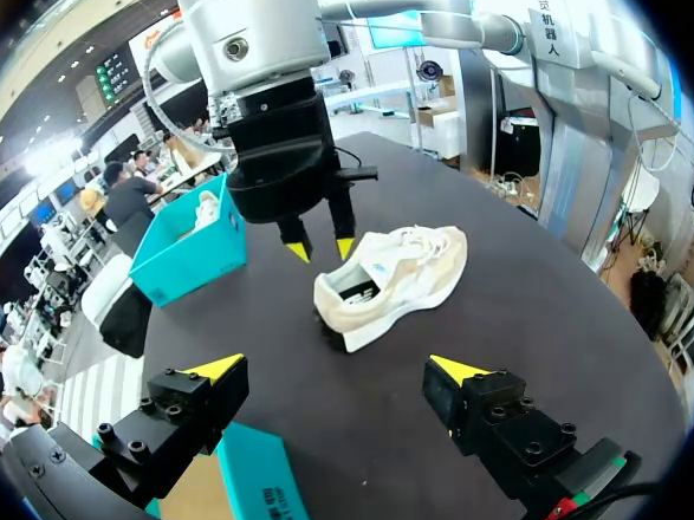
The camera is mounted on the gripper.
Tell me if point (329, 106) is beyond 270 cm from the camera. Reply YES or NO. NO
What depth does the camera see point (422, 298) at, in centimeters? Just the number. 36.4
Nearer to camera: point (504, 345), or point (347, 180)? point (347, 180)
